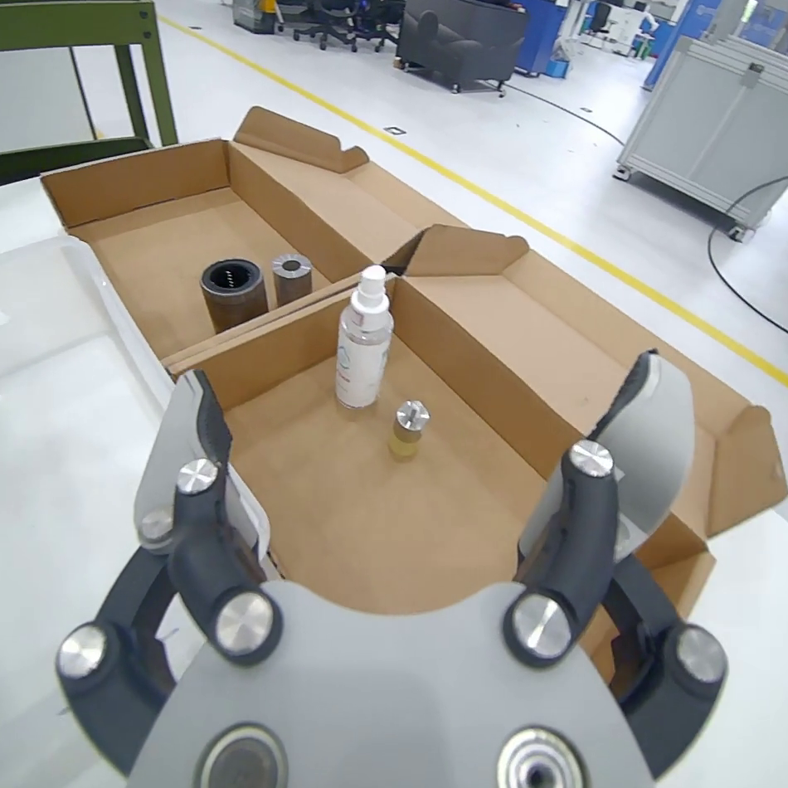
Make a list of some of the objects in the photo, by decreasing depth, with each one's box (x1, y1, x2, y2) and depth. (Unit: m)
- black office chair: [586, 1, 612, 34]; 5.973 m
- cardboard box: [41, 108, 462, 358]; 0.478 m
- small steel cylinder: [272, 254, 313, 306]; 0.383 m
- dark metal hollow cylinder: [201, 259, 269, 333]; 0.329 m
- cardboard box: [167, 226, 787, 614]; 0.311 m
- small steel cylinder: [389, 401, 430, 460]; 0.299 m
- white spray bottle: [336, 265, 393, 408]; 0.281 m

